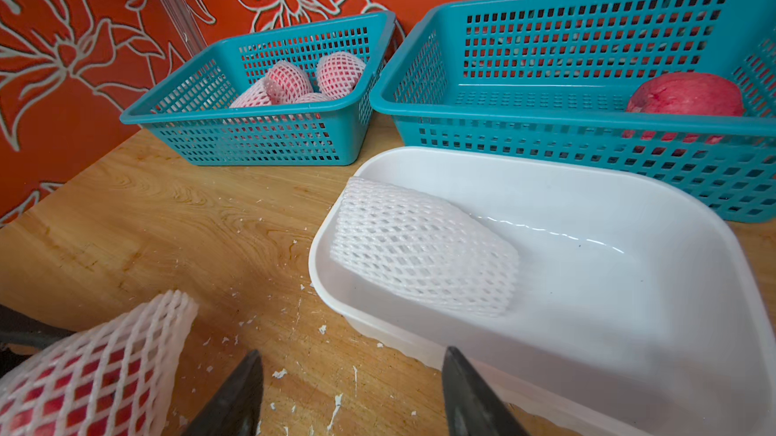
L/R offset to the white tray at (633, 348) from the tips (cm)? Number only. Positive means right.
18.3
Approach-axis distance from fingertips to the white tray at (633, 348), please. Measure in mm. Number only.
72
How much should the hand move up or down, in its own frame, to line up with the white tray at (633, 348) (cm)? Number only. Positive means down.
8.4
